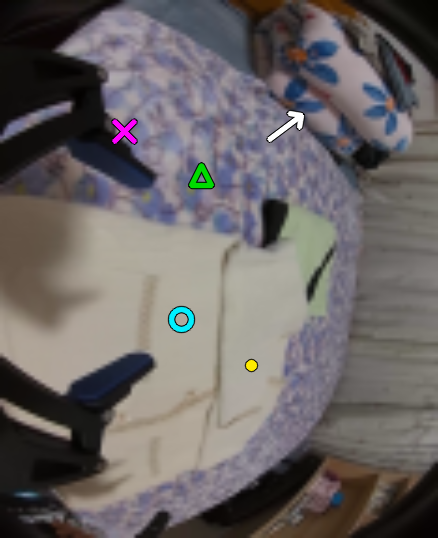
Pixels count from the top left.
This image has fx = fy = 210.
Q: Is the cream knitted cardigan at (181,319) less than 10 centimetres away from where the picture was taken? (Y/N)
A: N
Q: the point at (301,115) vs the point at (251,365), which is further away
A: the point at (301,115)
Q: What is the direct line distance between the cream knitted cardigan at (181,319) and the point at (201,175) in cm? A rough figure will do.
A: roughly 22 centimetres
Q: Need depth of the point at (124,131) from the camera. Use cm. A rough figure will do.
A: roughly 21 centimetres
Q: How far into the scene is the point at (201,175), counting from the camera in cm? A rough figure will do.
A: roughly 30 centimetres
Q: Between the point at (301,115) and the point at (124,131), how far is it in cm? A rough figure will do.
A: roughly 61 centimetres
